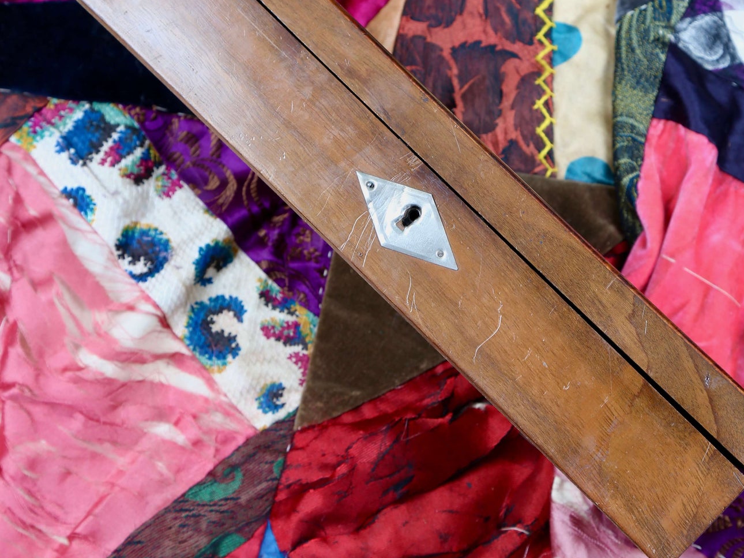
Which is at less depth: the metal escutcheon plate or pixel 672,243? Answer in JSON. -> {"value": "metal escutcheon plate"}
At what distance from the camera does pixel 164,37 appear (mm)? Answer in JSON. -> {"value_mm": 415}
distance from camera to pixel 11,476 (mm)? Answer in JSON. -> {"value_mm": 465}
